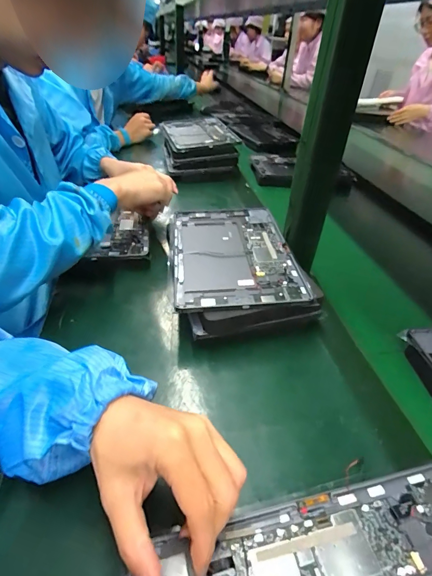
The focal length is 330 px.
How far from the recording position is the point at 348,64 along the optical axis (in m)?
0.739

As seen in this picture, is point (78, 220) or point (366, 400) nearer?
point (366, 400)

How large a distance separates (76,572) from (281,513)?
0.511ft

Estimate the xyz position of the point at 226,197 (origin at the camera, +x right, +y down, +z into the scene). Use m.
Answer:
(0.025, -0.214, 0.785)

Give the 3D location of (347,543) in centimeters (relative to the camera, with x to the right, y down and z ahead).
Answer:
(9.2, 17.9, 23.3)

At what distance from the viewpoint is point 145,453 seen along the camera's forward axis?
20.2cm

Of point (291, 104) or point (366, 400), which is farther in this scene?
point (291, 104)

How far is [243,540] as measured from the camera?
23.4 cm

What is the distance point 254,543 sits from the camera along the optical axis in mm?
233

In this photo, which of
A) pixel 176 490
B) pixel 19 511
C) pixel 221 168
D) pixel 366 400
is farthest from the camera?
pixel 221 168

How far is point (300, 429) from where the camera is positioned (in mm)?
333

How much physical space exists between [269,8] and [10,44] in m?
2.158

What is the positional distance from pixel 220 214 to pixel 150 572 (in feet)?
1.594

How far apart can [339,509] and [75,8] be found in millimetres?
777

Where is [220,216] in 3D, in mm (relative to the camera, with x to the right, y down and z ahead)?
(8, -123, 572)

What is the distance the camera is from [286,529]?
9.46 inches

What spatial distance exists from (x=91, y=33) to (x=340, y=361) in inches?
26.38

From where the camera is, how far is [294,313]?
40.7 centimetres

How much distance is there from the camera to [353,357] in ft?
1.313

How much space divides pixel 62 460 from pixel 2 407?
0.066 metres

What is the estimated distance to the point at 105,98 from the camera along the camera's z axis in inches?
44.63

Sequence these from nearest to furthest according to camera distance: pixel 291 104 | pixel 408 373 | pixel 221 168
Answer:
pixel 408 373
pixel 221 168
pixel 291 104
